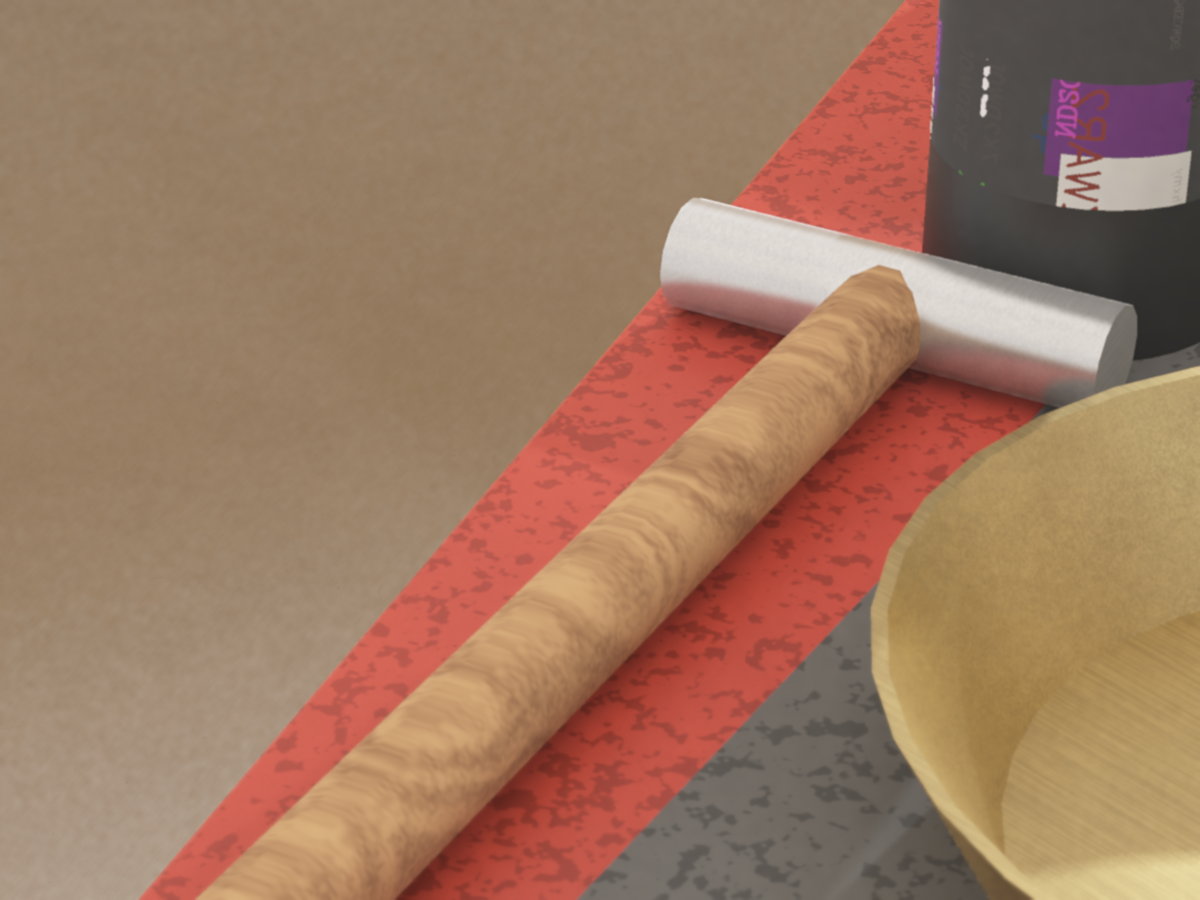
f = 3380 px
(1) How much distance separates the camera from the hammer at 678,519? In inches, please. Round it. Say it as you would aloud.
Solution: Twenty-seven inches.
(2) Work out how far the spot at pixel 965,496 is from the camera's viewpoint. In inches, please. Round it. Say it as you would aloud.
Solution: Twenty-six inches.
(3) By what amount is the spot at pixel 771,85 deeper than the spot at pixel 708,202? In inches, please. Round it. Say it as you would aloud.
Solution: Ninety-six inches.
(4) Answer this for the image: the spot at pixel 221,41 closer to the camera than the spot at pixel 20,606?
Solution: No.
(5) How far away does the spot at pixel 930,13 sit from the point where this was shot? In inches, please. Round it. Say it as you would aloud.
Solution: Thirty-nine inches.
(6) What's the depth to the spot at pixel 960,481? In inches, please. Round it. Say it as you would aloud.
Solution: Twenty-six inches.
